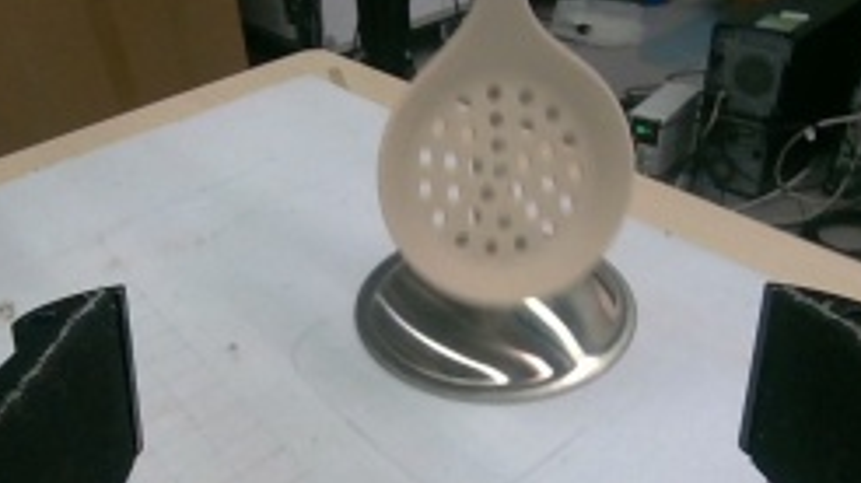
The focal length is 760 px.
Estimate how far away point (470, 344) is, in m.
0.380
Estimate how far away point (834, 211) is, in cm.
152.4
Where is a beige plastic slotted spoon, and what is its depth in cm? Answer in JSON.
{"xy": [498, 302], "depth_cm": 37.2}
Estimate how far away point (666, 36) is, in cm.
242.1
